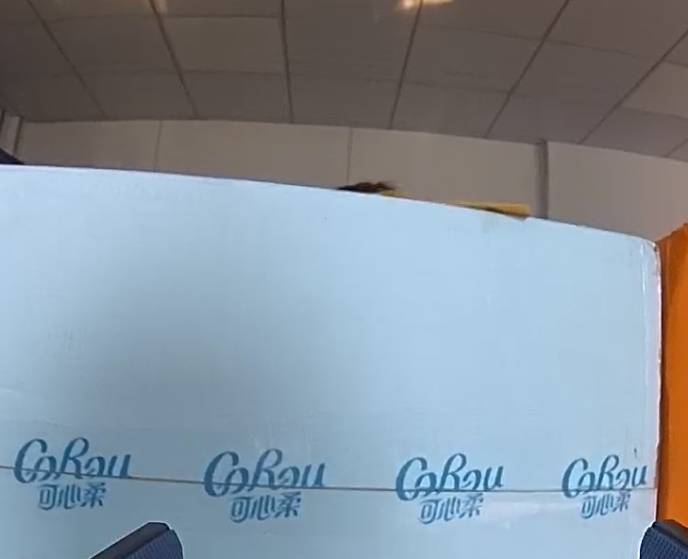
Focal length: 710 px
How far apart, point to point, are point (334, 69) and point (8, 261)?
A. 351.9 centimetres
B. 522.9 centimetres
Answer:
A
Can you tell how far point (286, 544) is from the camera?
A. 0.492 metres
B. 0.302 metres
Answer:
B
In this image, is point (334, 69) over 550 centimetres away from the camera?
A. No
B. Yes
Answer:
A
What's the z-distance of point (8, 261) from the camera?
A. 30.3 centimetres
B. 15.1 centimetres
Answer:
A
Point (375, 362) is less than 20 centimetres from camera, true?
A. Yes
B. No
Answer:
B
